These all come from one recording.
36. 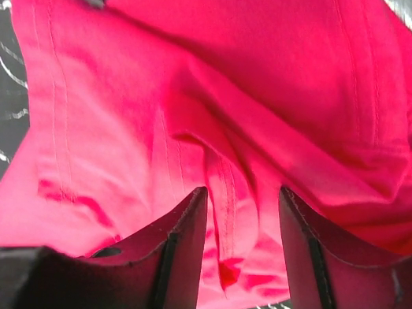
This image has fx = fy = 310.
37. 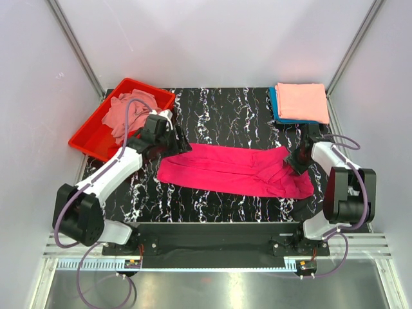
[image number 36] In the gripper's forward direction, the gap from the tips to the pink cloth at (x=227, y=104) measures 2 centimetres.
